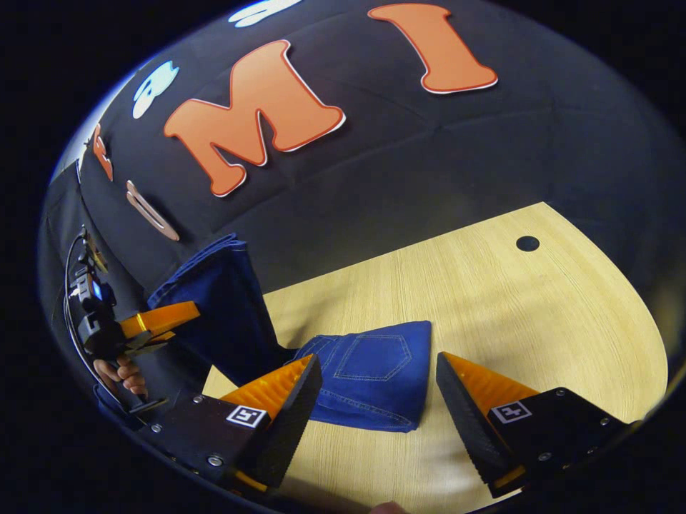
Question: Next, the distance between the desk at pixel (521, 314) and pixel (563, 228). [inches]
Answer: 11.6 inches

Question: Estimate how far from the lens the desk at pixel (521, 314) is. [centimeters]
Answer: 28.0 centimeters

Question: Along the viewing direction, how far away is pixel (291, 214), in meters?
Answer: 0.528 meters

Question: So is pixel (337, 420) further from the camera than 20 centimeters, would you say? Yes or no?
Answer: yes

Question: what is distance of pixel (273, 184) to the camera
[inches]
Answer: 18.1 inches

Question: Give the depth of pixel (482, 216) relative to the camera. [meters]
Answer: 0.502 meters

